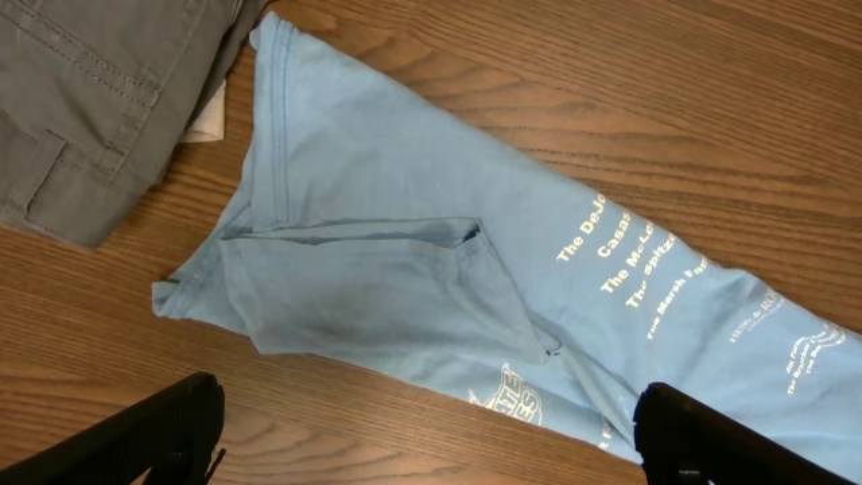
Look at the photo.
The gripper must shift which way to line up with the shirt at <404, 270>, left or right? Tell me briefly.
Confirmed: left.

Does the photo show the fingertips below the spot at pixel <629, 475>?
No.

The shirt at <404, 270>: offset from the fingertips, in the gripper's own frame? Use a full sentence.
You'd move 0.7 inches to the left, 3.0 inches down and 7.5 inches forward.

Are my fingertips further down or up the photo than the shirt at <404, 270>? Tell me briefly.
The fingertips are further down in the photo.

